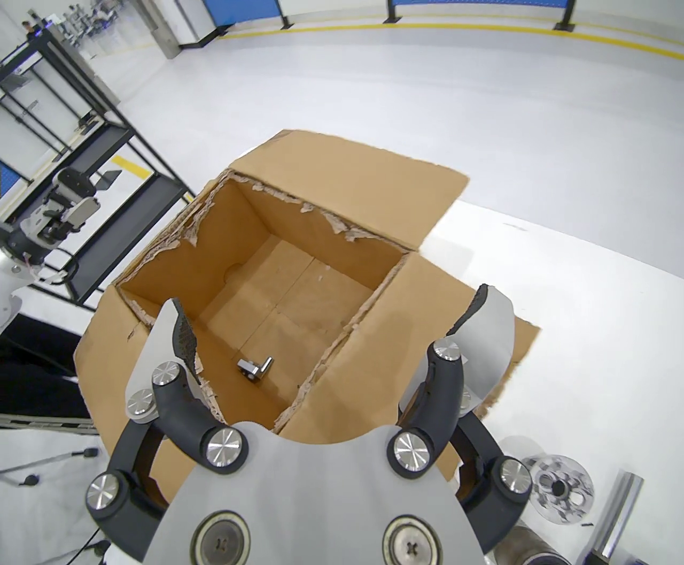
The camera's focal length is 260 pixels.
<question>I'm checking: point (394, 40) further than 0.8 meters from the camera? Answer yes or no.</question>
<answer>yes</answer>
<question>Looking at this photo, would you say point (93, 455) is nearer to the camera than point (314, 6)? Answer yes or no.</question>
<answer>yes</answer>
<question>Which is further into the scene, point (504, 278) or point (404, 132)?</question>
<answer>point (404, 132)</answer>
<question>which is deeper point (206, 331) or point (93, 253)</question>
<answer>point (93, 253)</answer>
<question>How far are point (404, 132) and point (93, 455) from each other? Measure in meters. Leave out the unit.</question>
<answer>2.43</answer>
